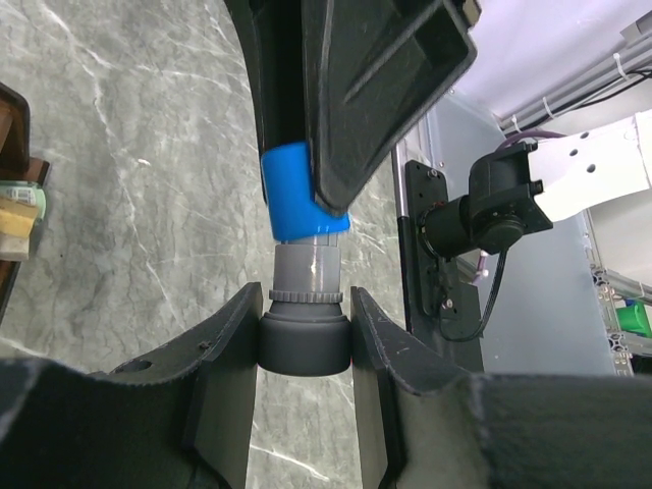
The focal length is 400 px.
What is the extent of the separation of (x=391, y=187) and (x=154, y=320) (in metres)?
0.311

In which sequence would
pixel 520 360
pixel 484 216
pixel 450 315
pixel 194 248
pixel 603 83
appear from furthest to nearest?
pixel 603 83 > pixel 520 360 > pixel 450 315 > pixel 484 216 > pixel 194 248

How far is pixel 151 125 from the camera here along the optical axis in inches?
12.92

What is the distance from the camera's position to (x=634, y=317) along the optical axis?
780mm

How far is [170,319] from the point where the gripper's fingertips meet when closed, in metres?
0.181

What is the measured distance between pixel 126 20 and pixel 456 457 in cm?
41.8

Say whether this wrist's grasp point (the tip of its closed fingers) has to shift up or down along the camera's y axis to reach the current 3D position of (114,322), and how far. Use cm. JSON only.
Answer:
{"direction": "down", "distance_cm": 3.4}

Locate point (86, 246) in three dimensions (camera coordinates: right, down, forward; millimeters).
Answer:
(-165, -1, 273)

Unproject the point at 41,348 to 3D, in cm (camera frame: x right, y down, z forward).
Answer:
(-17.4, 6.3, 24.2)

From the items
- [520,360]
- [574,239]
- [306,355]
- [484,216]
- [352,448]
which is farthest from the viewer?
[574,239]

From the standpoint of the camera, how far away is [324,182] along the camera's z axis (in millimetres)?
126

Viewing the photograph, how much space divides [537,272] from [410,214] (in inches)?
11.43

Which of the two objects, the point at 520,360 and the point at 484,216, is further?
the point at 520,360

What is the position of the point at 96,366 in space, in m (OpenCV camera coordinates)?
(-0.148, 0.077, 0.256)

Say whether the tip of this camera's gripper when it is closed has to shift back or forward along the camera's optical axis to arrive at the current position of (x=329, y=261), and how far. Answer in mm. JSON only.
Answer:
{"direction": "back", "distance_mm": 19}

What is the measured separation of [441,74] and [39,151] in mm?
275

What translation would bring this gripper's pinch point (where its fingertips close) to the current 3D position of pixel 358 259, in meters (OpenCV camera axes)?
(0.041, -0.005, 0.267)

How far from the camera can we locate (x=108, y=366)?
10.23 inches

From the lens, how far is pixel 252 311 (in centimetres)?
11.9

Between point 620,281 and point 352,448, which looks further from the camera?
point 620,281

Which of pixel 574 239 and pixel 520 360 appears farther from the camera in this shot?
pixel 574 239

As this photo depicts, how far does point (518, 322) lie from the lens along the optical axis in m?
0.551

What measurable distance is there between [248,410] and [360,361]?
36 millimetres

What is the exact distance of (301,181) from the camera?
0.423 feet

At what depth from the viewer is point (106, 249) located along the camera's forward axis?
0.281 metres

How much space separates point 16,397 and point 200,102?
1.216 ft

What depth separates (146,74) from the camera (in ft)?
1.114
